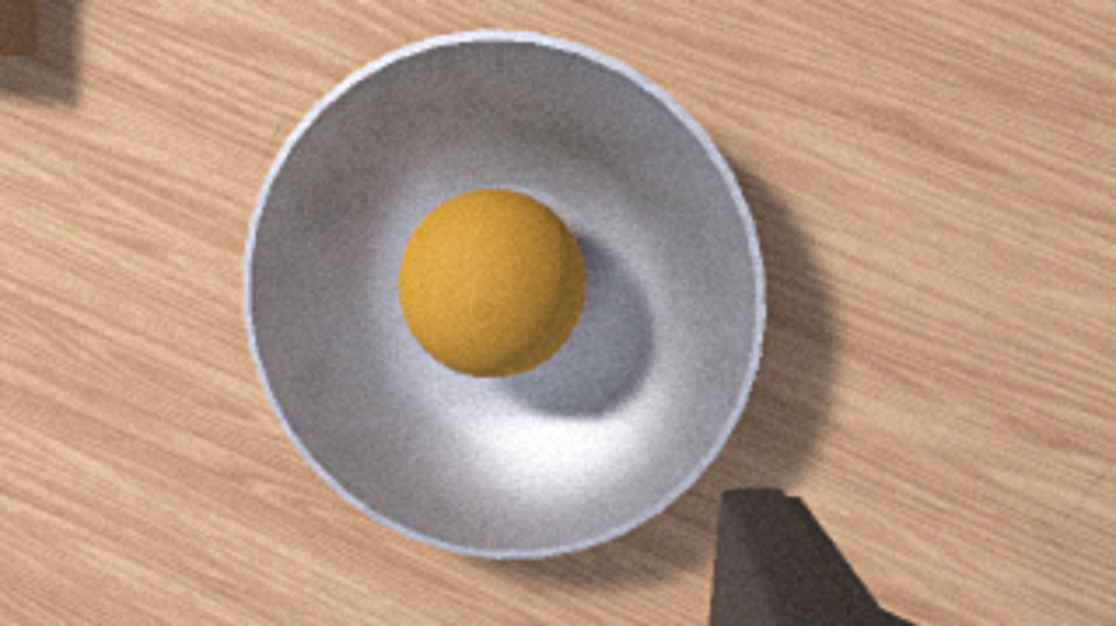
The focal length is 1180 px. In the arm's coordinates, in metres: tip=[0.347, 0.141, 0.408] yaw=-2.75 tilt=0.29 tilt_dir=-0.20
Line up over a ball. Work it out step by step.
Ball: pixel (491, 285)
Spot straight below the gripper: (607, 245)
Gap right in the image ≈ -0.031 m
Gap up in the image ≈ -0.004 m
Image right, in the arm's axes = (cos(yaw), sin(yaw)) = (cos(-2.75), sin(-2.75)) = (-0.924, -0.382)
Image up, in the arm's axes = (-sin(yaw), cos(yaw)) = (0.382, -0.924)
Move = gap right · image right + gap up · image up = -0.031 · (-0.924, -0.382) + (-0.004) · (0.382, -0.924) = (0.027, 0.016) m
Goal = tip + move = (0.347, 0.141) + (0.027, 0.016) = (0.374, 0.157) m
Length of the move = √(0.027² + 0.016²) = 0.031 m
Already lined up (within 0.02 m)? 0.031 ≥ 0.02, so no
